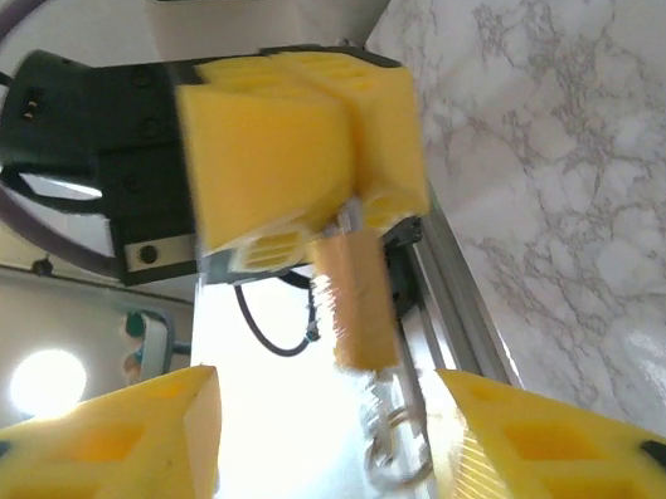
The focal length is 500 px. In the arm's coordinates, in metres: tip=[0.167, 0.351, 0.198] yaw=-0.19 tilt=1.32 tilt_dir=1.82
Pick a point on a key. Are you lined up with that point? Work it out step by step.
Key: at (416, 409)
Where the gripper would land, going straight down: right of the image
Offset right in the image ≈ -0.195 m
Offset up in the image ≈ 0.061 m
Image right, in the arm's axes = (cos(yaw), sin(yaw)) = (cos(-0.19), sin(-0.19)) = (0.982, -0.189)
Image up, in the arm's axes = (-sin(yaw), cos(yaw)) = (0.189, 0.982)
Move = offset right * image right + offset up * image up = -0.195 * (0.982, -0.189) + 0.061 * (0.189, 0.982) = (-0.180, 0.097) m
Goal = tip + move = (0.167, 0.351) + (-0.180, 0.097) = (-0.013, 0.448) m
Distance to move = sqrt((-0.180)^2 + 0.097^2) = 0.204 m
Lined up (within 0.02 m)? 0.204 >= 0.02, so no
